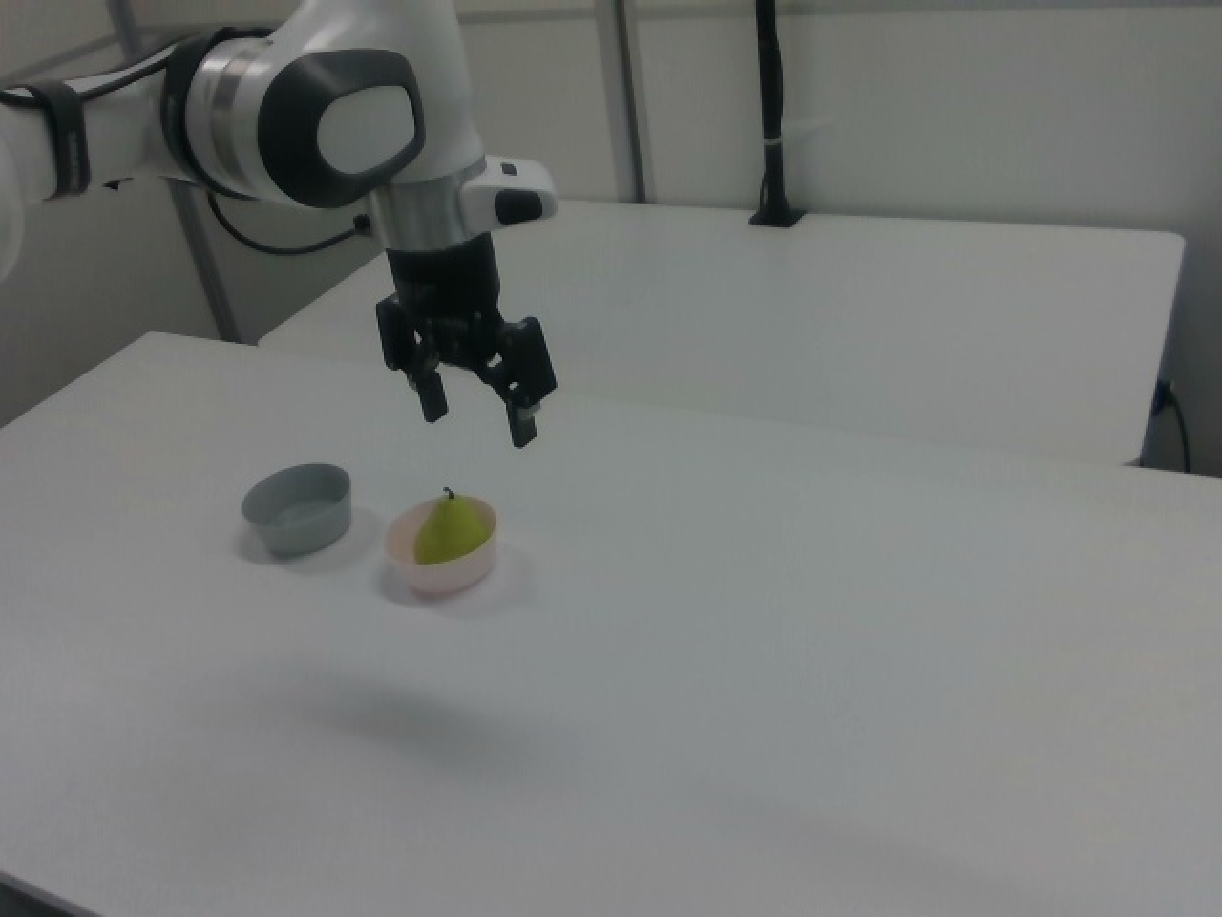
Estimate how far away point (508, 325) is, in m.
0.827
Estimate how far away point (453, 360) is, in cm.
86.6
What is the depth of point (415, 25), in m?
0.709
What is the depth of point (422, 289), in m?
0.805
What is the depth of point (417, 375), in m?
0.900
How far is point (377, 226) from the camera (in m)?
0.787
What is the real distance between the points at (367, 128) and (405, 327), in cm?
22.6
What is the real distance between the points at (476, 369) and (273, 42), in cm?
26.3
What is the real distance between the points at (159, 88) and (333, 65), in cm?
12.3
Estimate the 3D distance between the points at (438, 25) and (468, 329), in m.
0.211
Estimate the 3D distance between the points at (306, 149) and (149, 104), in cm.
12.4
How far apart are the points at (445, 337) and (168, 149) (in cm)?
22.8
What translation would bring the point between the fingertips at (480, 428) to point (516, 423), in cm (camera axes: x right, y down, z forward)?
3.2, -0.3, -4.5
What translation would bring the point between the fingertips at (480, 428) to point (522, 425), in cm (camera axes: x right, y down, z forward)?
3.6, -0.2, -4.3
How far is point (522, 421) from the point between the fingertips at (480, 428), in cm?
5.9
